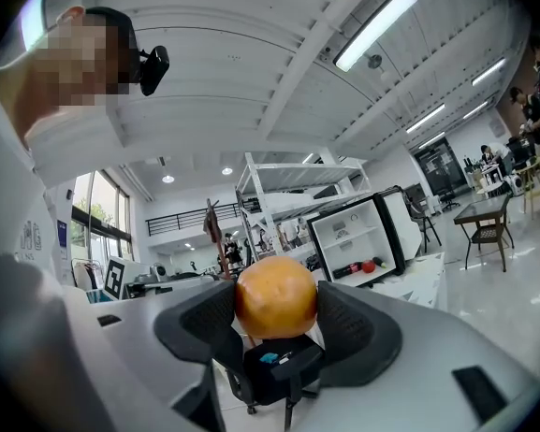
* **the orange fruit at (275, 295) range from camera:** 0.084 meters
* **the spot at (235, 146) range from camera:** 1.838 meters
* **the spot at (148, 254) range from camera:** 5.212 meters
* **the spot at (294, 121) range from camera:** 2.023 meters
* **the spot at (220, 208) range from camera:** 6.241 meters
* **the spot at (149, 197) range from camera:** 5.509 meters
